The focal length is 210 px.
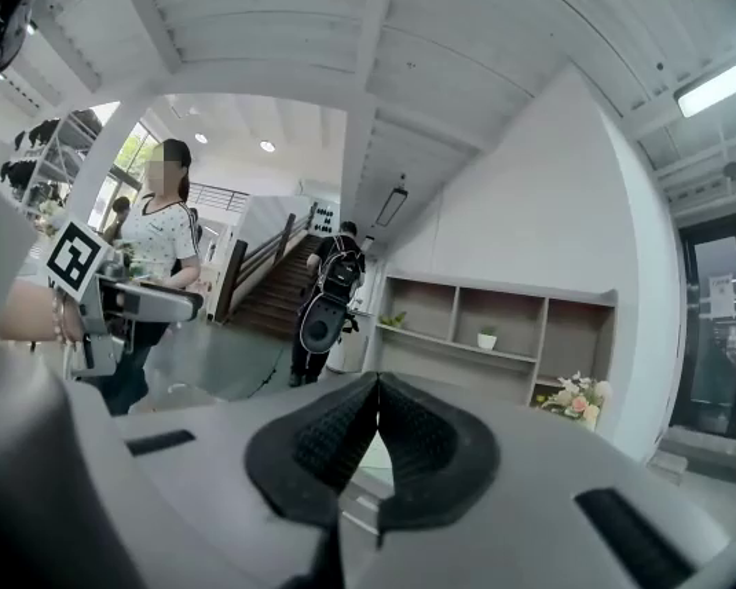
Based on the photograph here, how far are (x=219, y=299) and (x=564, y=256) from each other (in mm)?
3667

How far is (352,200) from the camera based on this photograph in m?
3.139

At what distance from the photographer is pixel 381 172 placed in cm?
249.5

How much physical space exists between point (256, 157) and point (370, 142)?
14.180 feet

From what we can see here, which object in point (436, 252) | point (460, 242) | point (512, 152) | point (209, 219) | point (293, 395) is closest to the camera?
point (293, 395)

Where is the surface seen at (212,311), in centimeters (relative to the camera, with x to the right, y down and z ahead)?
(-228.5, 29.3, 270.2)

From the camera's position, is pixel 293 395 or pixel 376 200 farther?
pixel 376 200

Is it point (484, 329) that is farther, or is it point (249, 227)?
point (249, 227)

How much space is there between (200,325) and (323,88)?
3.083 meters

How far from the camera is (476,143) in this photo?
1.414m

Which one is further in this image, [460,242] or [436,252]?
[436,252]

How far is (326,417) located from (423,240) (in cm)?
294.4

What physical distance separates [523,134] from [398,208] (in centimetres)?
181.1

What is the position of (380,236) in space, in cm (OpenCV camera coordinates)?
(28.6, -138.3, 475.6)

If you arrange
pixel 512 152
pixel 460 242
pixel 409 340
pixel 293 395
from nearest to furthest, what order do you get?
1. pixel 293 395
2. pixel 409 340
3. pixel 512 152
4. pixel 460 242

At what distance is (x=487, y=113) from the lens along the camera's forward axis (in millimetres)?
1204

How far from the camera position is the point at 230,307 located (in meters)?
2.917

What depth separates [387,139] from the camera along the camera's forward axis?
1890 millimetres

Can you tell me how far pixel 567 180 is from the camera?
711 millimetres

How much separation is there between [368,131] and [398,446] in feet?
7.345

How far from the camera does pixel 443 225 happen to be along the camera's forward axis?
221.9 cm

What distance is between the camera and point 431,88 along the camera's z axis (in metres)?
1.151

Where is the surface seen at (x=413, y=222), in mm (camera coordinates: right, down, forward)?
(801, -1279, 3470)
